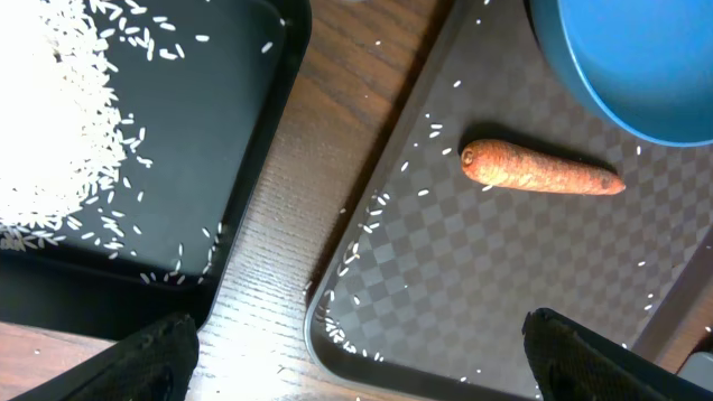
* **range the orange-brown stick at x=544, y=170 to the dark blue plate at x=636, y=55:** 10 centimetres
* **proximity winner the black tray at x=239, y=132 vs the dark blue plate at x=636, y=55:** the black tray
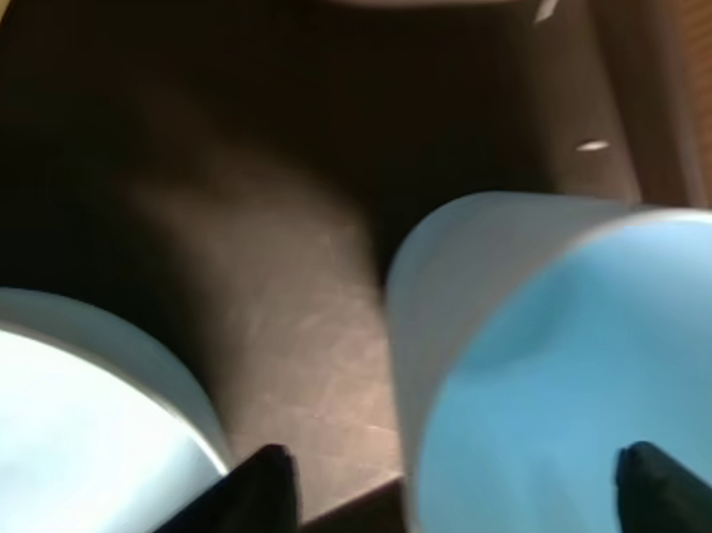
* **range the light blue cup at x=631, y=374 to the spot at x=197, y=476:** 12 centimetres
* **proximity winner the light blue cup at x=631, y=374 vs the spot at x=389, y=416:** the light blue cup at x=631, y=374
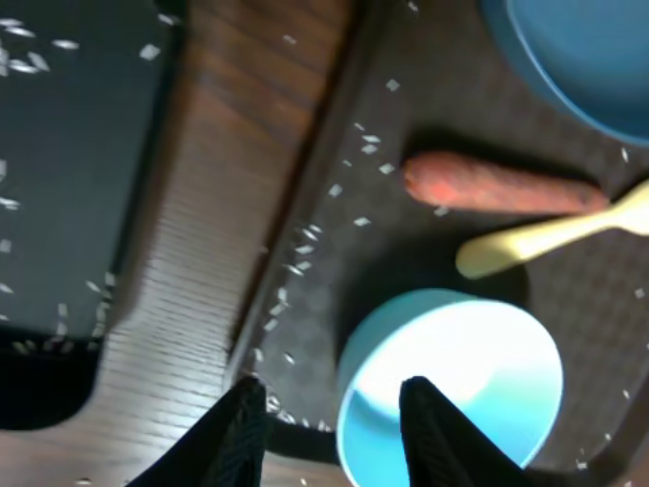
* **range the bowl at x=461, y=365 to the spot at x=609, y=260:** 11 centimetres
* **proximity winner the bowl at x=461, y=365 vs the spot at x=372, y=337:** the spot at x=372, y=337
